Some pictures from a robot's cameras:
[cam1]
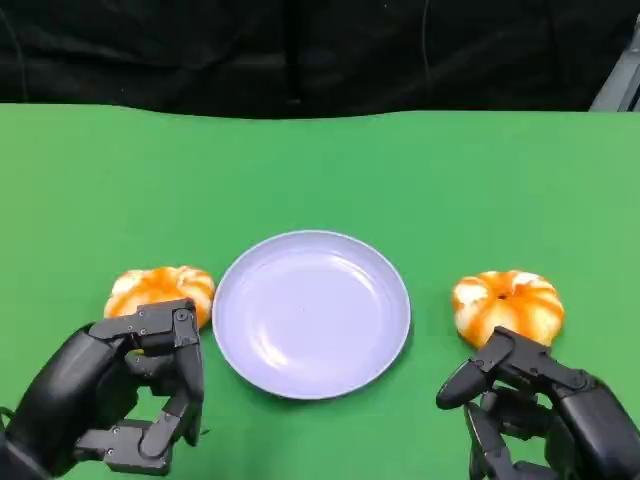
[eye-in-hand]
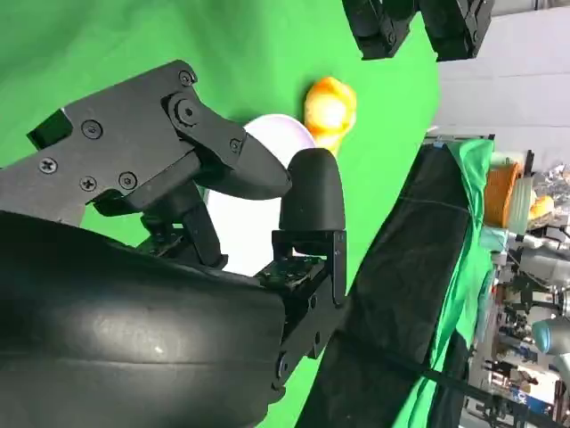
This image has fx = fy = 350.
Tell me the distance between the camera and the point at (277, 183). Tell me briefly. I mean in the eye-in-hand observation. About 0.123 m.
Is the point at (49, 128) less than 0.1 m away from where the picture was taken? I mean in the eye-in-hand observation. yes
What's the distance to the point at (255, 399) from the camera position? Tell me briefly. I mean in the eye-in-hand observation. Close to 0.073 m.
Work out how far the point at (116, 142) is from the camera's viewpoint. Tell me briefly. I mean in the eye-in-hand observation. Roughly 0.070 m from the viewpoint.
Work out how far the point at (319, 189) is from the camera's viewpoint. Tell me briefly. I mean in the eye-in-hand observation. It's roughly 0.129 m from the lens.
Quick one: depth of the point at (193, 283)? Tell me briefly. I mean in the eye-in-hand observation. Maybe 0.061 m.
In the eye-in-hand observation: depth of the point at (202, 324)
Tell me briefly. The depth is 0.061 m.
